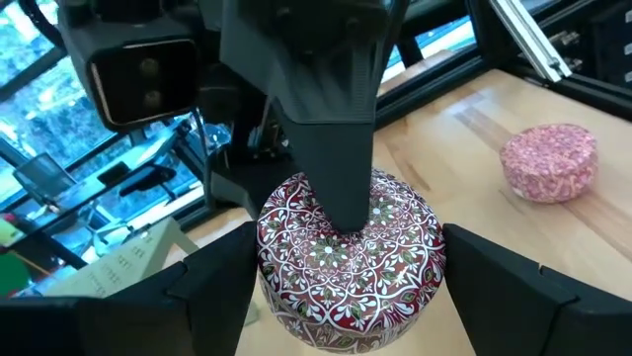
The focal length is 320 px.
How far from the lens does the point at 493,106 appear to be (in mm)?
399

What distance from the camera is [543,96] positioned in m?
0.365

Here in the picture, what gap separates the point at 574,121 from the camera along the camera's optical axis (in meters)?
0.312

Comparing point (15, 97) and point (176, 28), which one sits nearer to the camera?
point (176, 28)

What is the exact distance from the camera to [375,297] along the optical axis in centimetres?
8.6

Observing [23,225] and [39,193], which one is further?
[39,193]

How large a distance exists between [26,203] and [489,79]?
3.929 meters

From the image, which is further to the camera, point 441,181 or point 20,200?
point 20,200

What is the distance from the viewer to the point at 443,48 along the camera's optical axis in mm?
588

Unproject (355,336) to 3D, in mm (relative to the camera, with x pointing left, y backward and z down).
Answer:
(-10, -85, 42)

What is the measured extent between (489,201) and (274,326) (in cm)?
23.4

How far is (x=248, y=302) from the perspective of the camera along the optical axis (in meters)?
0.092

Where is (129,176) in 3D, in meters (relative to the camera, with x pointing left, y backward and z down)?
(1.080, -1.812, -0.026)

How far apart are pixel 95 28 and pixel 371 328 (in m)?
0.141

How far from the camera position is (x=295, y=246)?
0.095 m

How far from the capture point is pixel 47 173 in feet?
9.749

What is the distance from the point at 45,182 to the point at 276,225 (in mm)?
3844

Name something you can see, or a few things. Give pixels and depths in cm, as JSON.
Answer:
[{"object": "round red-and-white patterned tin", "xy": [351, 248], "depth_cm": 9.5}]
